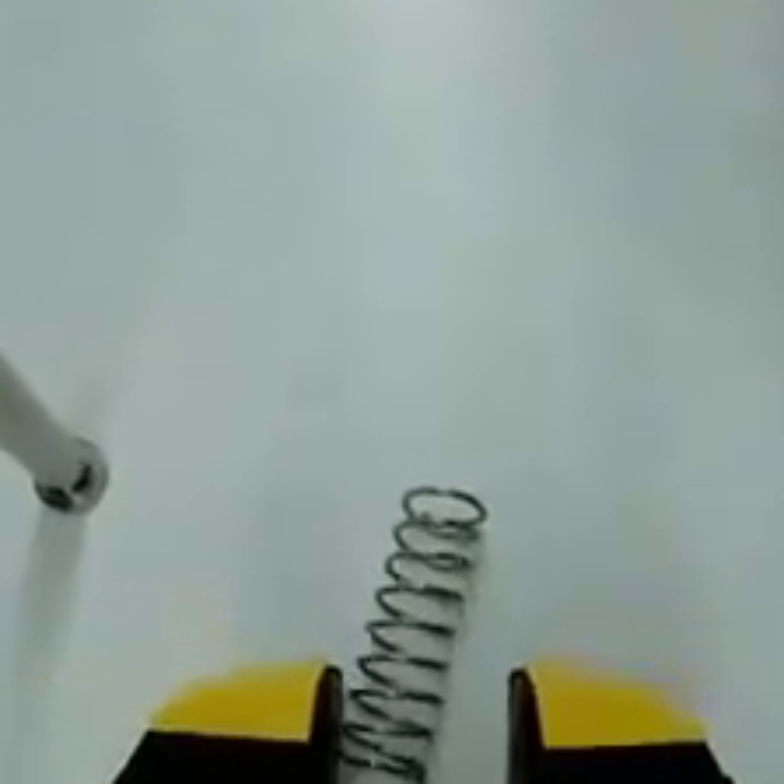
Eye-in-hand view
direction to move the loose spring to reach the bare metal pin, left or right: left
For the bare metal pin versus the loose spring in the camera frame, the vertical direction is up.
